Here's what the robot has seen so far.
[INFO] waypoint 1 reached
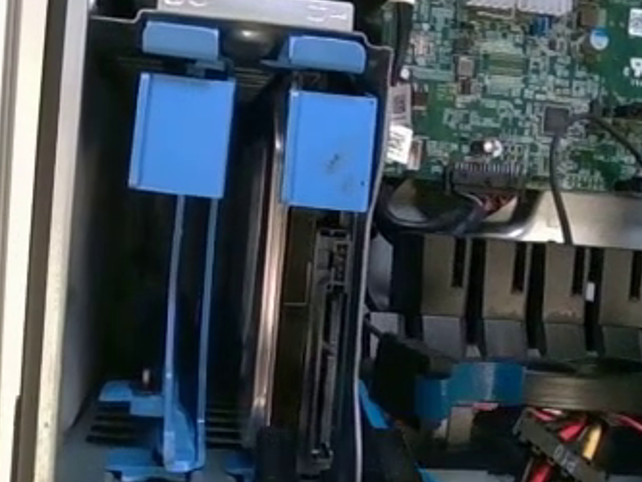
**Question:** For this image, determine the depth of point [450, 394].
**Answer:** 0.216 m.

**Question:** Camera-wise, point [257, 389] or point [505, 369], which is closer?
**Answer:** Point [257, 389].

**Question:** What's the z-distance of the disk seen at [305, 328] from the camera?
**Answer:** 0.183 m.

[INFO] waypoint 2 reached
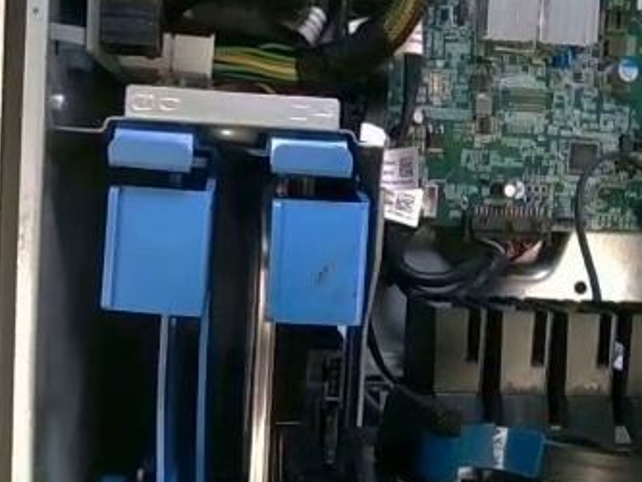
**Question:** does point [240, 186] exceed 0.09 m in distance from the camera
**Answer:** Yes.

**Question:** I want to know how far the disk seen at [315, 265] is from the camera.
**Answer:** 0.160 m.

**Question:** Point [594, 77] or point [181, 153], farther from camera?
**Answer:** Point [594, 77].

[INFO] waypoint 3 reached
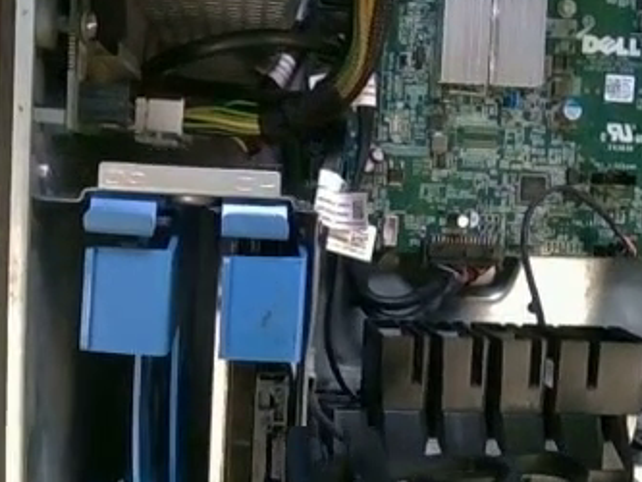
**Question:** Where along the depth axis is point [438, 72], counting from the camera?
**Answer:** 0.321 m.

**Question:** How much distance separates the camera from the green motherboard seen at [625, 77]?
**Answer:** 0.337 m.

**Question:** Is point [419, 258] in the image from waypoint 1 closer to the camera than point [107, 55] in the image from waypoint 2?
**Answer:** No.

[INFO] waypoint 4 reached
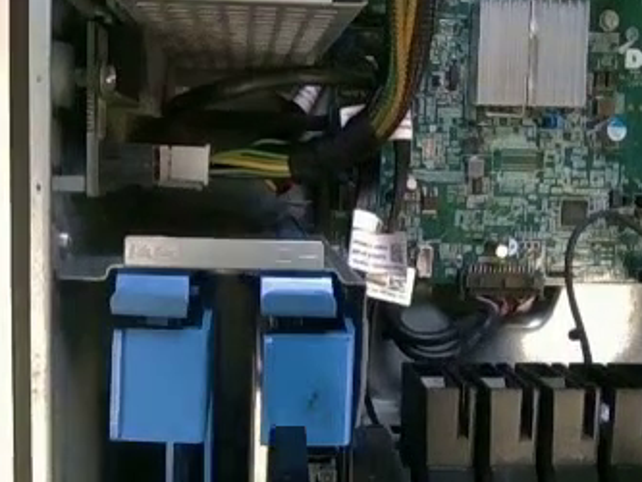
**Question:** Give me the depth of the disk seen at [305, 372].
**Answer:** 0.173 m.

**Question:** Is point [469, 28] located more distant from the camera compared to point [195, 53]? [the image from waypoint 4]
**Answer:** Yes.

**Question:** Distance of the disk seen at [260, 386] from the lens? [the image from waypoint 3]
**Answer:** 0.197 m.

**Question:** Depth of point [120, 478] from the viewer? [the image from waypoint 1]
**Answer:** 0.196 m.

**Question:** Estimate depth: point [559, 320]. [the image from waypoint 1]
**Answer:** 0.254 m.

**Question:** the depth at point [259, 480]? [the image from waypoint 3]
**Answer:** 0.200 m.

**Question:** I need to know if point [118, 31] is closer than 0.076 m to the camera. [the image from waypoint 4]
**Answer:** No.

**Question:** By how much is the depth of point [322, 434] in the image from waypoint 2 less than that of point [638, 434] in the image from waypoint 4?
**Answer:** 0.083 m.

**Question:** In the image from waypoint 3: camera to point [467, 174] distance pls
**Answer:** 0.334 m.

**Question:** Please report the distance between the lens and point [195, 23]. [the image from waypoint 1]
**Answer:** 0.170 m.

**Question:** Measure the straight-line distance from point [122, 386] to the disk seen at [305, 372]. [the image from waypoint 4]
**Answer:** 0.041 m.

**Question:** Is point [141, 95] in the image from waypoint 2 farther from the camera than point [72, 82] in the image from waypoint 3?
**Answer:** No.

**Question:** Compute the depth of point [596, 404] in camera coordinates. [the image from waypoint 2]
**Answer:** 0.238 m.

